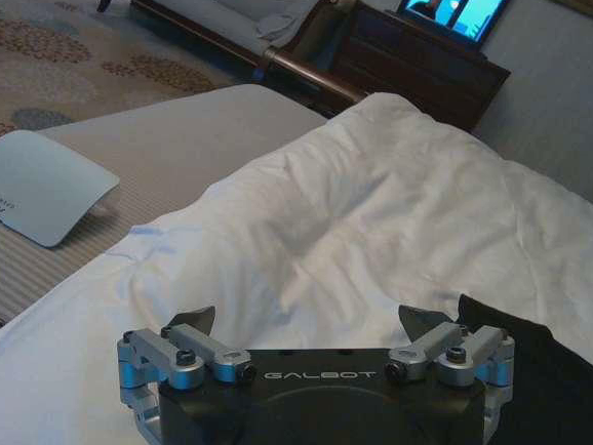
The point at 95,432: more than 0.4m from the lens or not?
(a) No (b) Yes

a

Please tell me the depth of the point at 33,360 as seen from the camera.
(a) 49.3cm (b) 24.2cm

b

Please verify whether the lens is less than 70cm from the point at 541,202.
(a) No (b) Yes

a

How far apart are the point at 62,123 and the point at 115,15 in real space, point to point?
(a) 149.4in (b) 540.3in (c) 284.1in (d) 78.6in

d

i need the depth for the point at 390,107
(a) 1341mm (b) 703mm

a

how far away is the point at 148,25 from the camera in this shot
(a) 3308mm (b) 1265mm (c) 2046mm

a

